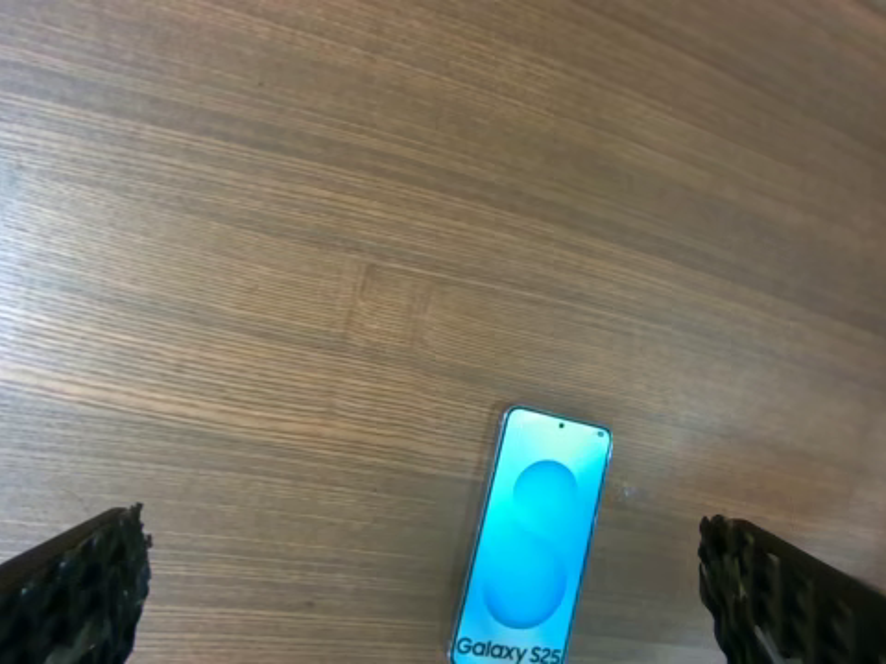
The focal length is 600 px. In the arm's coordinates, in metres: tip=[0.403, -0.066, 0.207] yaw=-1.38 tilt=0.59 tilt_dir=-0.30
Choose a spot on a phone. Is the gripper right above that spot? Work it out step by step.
Phone: at (539, 513)
Where the gripper would land: (305, 421)
Gap right in the image ≈ 0.130 m
Gap up in the image ≈ -0.054 m
Image right, in the arm's axes = (cos(yaw), sin(yaw)) = (cos(-1.38), sin(-1.38)) = (0.190, -0.982)
Image up, in the arm's axes = (-sin(yaw), cos(yaw)) = (0.982, 0.190)
Move = gap right × image right + gap up × image up = 0.130 × (0.190, -0.982) + (-0.054) × (0.982, 0.190) = (-0.028, -0.138) m
New position = tip + move = (0.403, -0.066) + (-0.028, -0.138) = (0.375, -0.204) m
Distance to move = √((-0.028)² + (-0.138)²) = 0.141 m
Lined up (within 0.02 m)? 0.141 ≥ 0.02, so no
